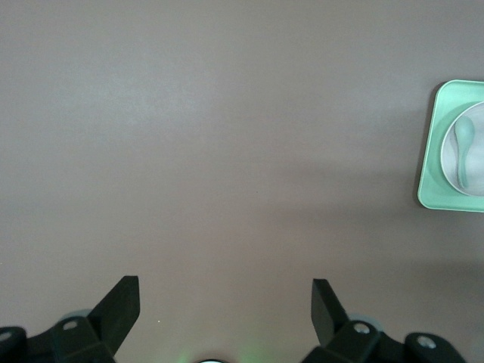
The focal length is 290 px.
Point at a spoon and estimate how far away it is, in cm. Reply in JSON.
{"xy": [464, 130], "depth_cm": 59.5}
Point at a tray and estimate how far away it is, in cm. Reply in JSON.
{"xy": [457, 94], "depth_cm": 58.8}
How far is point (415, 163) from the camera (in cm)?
61.6
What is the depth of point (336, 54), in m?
0.575
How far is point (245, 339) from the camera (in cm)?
68.1
